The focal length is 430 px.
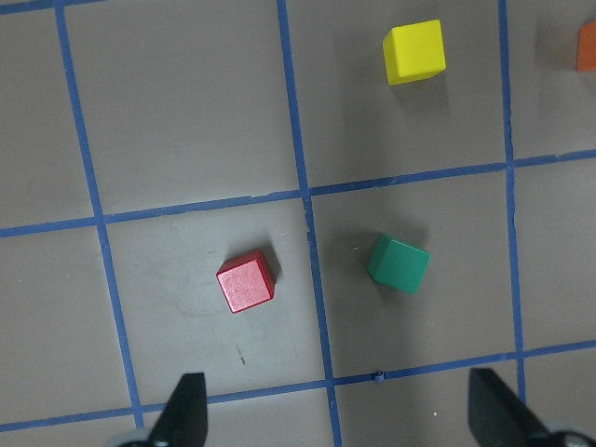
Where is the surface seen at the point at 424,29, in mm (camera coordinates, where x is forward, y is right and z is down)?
(430, 123, -196)

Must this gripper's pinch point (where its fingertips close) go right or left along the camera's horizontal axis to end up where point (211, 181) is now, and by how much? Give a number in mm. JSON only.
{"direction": "left", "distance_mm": 113}

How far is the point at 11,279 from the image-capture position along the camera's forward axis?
0.500m

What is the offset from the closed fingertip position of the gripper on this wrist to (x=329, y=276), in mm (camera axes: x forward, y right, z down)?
(354, 22, 3)

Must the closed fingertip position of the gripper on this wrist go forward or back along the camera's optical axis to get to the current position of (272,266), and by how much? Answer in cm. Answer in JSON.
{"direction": "forward", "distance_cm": 35.0}

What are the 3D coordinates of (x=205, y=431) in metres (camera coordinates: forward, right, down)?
(0.145, -0.032, 0.069)

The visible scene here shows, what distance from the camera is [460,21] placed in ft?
1.566

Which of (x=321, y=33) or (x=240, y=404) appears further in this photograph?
(x=240, y=404)

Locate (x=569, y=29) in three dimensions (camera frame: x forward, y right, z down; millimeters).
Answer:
(483, 303, -221)

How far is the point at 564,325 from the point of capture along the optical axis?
53.6cm

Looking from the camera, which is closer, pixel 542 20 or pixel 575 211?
pixel 542 20

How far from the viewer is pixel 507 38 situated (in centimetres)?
48.2

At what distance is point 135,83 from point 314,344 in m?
0.363

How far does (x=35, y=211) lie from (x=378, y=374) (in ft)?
1.465

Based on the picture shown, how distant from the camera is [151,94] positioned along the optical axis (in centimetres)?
47.6

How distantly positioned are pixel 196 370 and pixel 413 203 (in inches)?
12.97

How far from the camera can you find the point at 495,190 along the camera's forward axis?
0.507 meters

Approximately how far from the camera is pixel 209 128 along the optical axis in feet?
1.585

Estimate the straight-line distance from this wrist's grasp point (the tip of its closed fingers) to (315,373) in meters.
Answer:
0.392

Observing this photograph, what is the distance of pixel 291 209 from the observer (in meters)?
0.500

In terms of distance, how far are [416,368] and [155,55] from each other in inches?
18.77

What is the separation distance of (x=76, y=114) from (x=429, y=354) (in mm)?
498

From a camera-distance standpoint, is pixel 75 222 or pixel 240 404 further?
pixel 240 404

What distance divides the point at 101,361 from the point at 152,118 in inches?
11.61

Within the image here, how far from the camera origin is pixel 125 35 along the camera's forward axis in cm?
46.6
